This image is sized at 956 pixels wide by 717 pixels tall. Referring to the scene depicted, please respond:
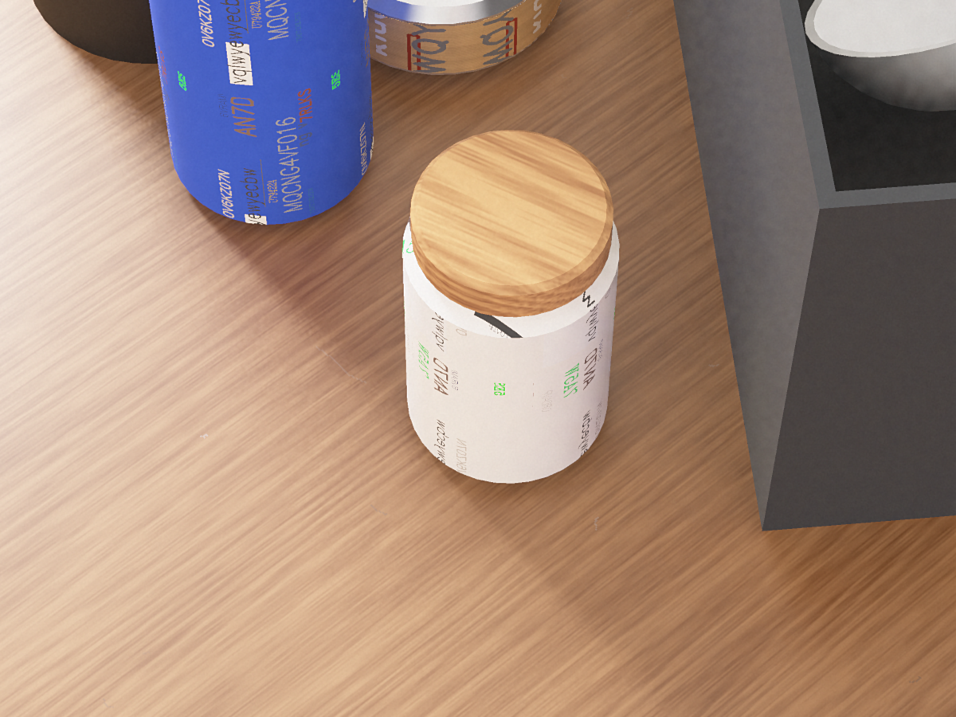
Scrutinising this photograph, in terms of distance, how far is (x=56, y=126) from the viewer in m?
0.97

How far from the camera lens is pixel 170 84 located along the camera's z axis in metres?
0.91

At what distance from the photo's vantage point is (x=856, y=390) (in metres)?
0.82

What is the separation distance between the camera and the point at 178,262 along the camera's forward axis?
0.94 metres

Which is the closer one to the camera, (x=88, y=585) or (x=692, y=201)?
(x=88, y=585)

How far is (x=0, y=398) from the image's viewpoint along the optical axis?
914 millimetres

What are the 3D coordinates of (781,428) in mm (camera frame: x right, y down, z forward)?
(87, 20, 838)

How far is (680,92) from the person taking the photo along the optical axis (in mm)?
980

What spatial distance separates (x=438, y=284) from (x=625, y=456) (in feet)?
0.37

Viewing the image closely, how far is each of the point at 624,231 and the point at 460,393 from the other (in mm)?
121

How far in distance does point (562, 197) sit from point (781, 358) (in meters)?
0.08

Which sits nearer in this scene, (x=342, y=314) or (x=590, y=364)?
(x=590, y=364)

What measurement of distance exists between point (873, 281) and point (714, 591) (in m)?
0.14

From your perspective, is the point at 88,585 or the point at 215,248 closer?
the point at 88,585

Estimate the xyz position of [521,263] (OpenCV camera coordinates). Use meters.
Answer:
(0.012, -0.027, 0.812)

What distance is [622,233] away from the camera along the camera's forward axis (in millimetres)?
949

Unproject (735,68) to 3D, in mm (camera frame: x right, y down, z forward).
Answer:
(77, -87, 870)

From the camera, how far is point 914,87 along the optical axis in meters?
0.89

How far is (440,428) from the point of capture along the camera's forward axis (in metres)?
0.88

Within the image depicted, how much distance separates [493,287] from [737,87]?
11.4 centimetres

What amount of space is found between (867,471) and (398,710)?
0.511 feet
